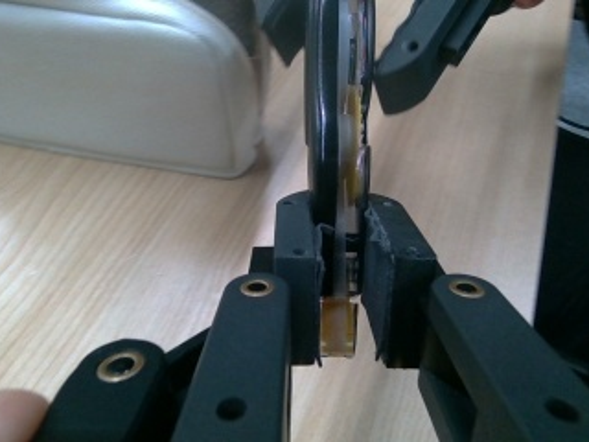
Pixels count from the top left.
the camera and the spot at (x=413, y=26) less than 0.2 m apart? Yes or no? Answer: yes
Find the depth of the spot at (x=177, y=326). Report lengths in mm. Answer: Looks like 176 mm.
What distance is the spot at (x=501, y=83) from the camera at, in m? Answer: Estimated at 0.271 m.
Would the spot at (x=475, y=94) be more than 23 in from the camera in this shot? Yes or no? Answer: no
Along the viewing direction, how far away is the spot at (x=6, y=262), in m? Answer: Roughly 0.190 m from the viewpoint.
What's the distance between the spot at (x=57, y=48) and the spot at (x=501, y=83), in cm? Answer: That's roughly 26.3 cm.
